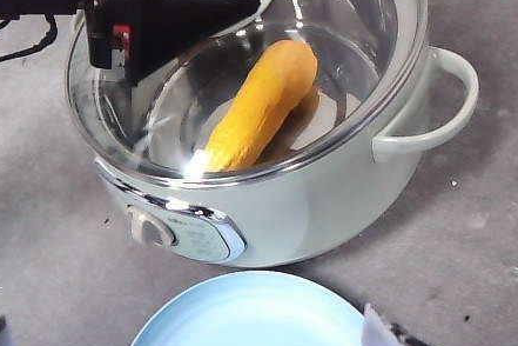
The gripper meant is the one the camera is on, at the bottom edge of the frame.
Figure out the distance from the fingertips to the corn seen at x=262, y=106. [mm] 275 millimetres
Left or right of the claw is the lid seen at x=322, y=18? right
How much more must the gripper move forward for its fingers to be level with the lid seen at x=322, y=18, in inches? 13.1 inches
